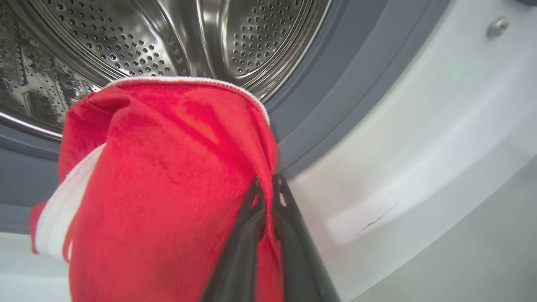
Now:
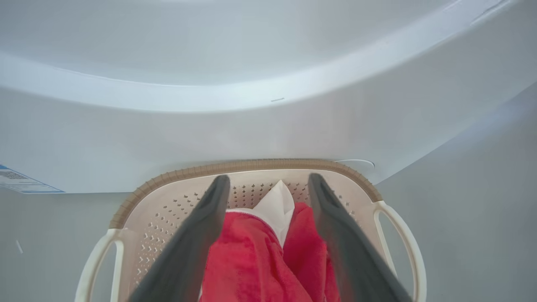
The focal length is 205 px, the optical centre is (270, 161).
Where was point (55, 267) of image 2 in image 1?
out of view
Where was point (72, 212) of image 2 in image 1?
out of view
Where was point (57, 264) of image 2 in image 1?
out of view
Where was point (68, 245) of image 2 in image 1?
out of view
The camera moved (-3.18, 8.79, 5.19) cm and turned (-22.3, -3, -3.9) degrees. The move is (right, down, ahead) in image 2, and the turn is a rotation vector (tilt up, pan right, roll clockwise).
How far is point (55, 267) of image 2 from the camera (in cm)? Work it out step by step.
Same point in image 1: out of view, so can't triangulate
Depth ~ 29.4 cm
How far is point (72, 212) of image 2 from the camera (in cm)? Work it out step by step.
Same point in image 1: out of view, so can't triangulate
Depth ~ 32.8 cm
